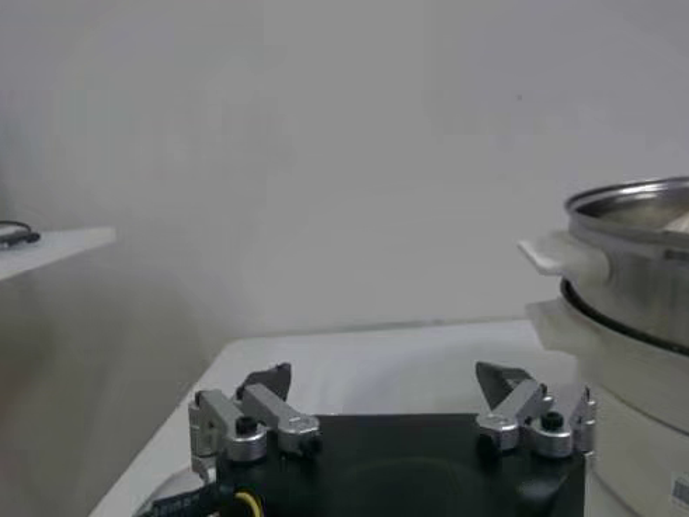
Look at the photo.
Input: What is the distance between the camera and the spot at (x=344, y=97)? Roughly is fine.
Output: 65 centimetres
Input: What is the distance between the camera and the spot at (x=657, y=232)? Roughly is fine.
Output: 26 centimetres
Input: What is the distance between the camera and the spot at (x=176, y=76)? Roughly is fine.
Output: 66 centimetres
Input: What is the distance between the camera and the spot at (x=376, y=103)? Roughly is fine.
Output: 64 centimetres
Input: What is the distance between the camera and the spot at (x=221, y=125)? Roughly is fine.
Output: 67 centimetres
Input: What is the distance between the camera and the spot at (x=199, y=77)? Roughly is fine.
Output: 66 centimetres
